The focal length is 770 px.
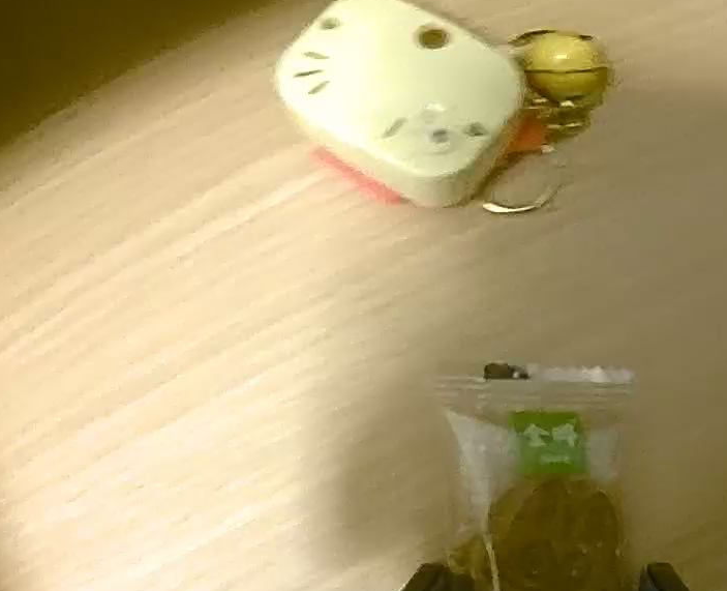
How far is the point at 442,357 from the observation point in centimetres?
15.7

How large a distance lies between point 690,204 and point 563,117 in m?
0.04

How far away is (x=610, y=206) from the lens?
0.16m

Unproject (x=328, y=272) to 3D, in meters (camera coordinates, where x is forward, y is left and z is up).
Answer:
(0.165, 0.008, 0.005)

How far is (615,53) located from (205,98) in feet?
0.33

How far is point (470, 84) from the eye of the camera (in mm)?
155

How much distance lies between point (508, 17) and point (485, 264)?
66mm

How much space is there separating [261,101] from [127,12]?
5.5 centimetres

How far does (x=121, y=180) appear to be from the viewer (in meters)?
0.18

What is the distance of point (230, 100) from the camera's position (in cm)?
18.1

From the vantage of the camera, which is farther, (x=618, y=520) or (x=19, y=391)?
(x=19, y=391)

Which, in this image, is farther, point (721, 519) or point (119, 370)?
point (119, 370)

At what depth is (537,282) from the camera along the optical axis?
159 mm

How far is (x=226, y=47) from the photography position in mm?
187

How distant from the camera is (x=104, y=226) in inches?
6.92

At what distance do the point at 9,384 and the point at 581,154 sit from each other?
142mm

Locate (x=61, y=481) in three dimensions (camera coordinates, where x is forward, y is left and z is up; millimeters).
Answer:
(159, 69, -38)

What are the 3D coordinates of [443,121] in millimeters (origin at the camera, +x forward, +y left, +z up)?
(153, -15, 35)

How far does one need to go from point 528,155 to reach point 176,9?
103 millimetres

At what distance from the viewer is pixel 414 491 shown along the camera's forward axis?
15.0cm

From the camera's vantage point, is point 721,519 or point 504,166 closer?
point 721,519
